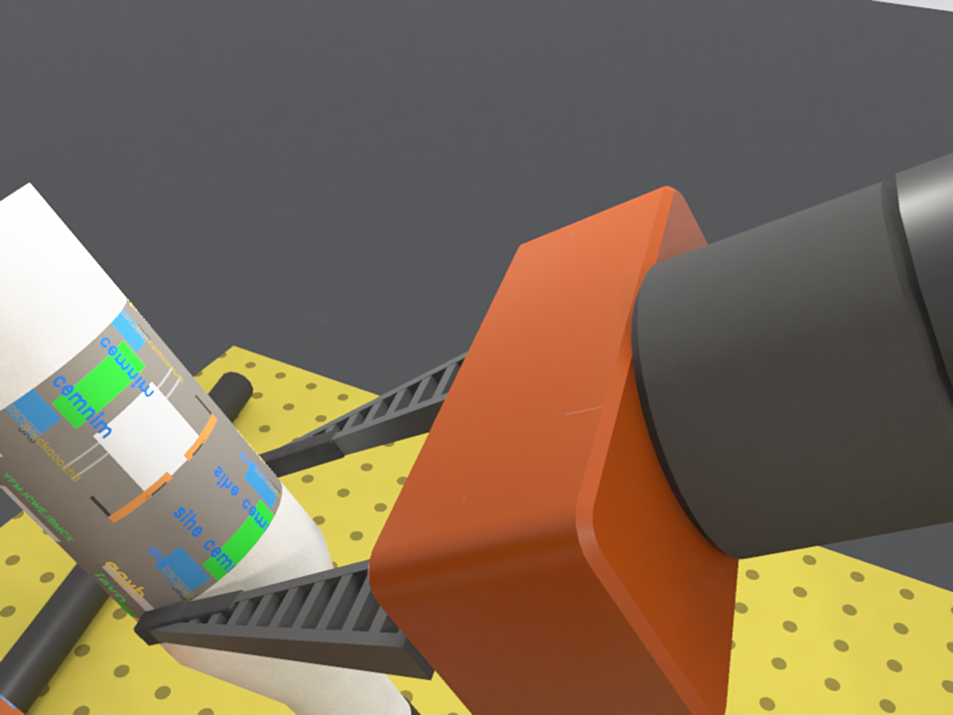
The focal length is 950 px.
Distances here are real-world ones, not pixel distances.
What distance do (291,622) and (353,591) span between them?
19mm

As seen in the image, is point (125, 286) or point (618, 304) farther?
point (125, 286)

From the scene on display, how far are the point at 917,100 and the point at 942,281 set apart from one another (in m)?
3.225

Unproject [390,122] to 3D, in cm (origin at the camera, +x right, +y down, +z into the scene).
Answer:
(-24.9, -68.2, 274.7)

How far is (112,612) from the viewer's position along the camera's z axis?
514 mm

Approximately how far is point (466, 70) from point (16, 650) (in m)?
2.897

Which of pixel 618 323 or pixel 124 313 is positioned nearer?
pixel 618 323

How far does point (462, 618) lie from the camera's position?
17.4cm

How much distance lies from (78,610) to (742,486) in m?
0.412

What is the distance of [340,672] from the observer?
310 mm

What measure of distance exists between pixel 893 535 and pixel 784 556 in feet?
3.294

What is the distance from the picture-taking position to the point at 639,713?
0.176 meters

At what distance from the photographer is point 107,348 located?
9.98 inches

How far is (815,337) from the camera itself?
16.8 cm

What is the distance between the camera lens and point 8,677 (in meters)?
0.447

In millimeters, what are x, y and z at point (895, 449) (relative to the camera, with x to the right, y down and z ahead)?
(73, 16, 165)

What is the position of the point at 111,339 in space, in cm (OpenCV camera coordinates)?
(-9.8, -0.5, 25.5)

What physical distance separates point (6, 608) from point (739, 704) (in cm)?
39.2

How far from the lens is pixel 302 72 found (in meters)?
3.077

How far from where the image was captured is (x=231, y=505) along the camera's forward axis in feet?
0.899

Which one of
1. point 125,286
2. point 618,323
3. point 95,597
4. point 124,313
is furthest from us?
point 125,286

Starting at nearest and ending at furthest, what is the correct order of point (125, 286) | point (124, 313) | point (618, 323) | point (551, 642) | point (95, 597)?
1. point (551, 642)
2. point (618, 323)
3. point (124, 313)
4. point (95, 597)
5. point (125, 286)

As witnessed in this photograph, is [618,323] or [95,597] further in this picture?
[95,597]
